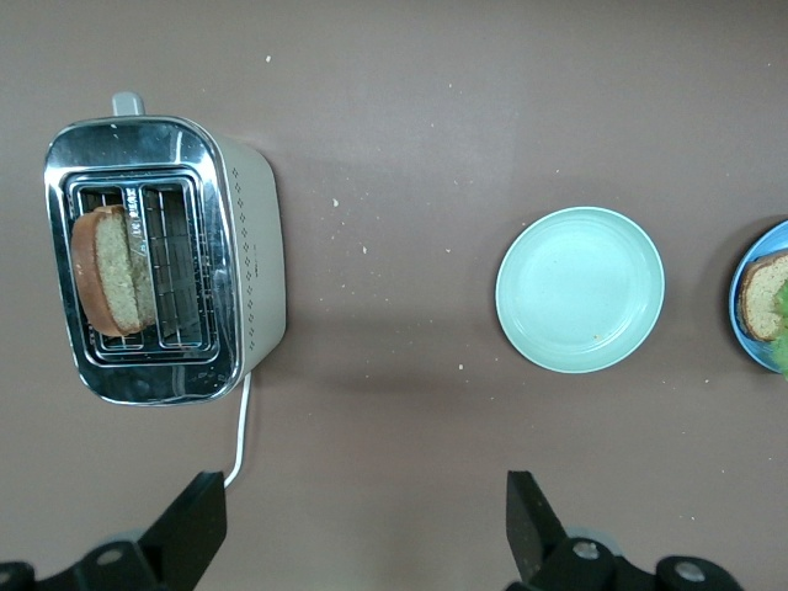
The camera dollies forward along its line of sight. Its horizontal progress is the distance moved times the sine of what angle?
9°

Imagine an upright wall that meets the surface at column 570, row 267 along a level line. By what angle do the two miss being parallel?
89°

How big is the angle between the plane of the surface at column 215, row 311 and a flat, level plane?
3°

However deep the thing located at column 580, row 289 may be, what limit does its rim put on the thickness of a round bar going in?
18.3 centimetres

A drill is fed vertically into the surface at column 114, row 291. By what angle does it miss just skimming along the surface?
2°

